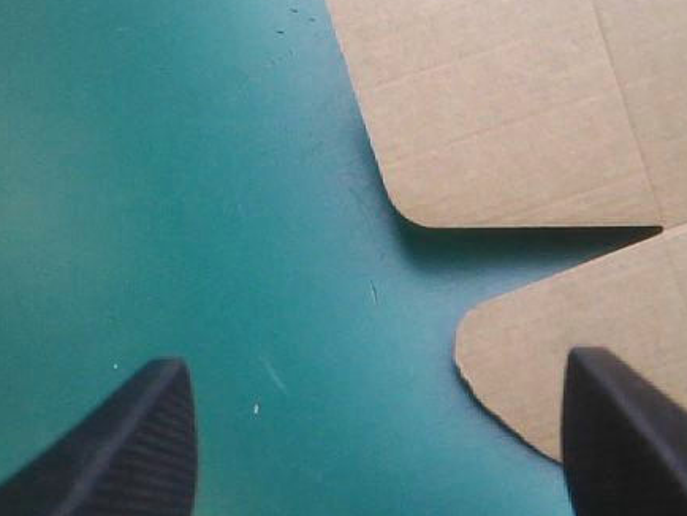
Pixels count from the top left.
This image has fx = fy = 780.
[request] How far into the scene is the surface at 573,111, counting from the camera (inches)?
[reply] Roughly 12.0in
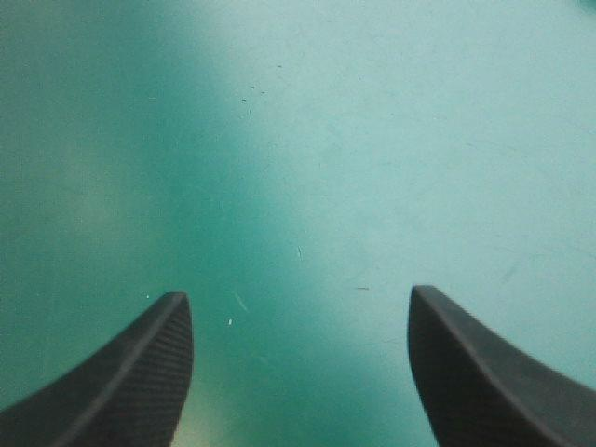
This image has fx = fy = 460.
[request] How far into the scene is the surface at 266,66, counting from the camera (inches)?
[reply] Roughly 15.4in
